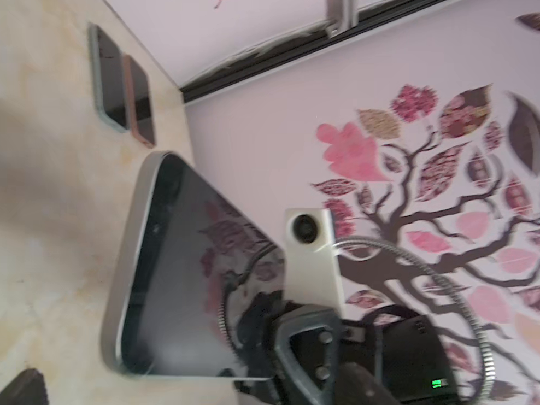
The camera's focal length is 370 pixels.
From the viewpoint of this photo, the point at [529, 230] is 0.786 m away.
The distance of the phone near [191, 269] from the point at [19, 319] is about 0.225 m.
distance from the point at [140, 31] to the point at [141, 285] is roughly 0.751 m
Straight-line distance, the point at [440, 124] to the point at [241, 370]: 0.782 m.
